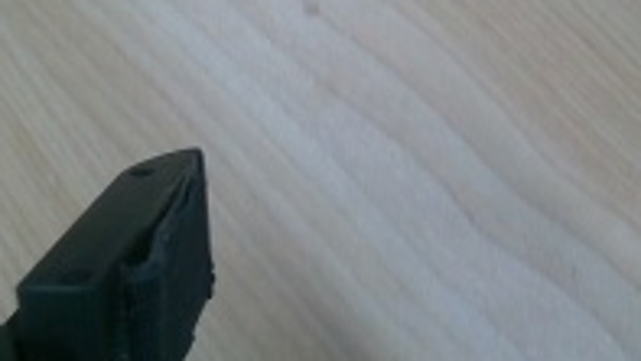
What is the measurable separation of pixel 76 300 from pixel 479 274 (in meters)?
0.113

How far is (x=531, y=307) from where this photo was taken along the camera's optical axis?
16.1 centimetres

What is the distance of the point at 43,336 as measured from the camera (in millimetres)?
67

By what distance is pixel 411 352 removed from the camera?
154 mm

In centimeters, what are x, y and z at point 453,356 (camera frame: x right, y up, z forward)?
(2.9, -3.8, 15.5)

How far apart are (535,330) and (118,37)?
4.68 inches

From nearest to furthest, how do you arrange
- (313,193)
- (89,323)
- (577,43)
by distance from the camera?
(89,323) → (313,193) → (577,43)

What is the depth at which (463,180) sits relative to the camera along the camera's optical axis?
6.70 inches

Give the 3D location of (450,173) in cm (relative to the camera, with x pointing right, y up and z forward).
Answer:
(3.2, 0.2, 17.0)

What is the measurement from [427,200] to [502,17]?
6.0 centimetres

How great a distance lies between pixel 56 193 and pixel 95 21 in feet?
0.144

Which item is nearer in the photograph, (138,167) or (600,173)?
(138,167)

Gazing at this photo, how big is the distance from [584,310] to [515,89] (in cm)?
5.9

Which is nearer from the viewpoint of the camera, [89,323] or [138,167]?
[89,323]

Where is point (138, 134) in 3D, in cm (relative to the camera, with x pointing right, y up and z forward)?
(-4.1, 1.0, 16.3)

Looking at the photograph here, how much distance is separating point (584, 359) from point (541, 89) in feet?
0.227

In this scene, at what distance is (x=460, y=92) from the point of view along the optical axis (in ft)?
0.588

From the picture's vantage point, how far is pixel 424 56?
0.594 feet

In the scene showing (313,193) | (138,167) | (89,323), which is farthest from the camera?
(313,193)

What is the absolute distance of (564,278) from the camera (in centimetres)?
16.5

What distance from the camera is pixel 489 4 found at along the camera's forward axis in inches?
7.50

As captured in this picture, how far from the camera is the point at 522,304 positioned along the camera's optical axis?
161 mm

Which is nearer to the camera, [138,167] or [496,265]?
[138,167]
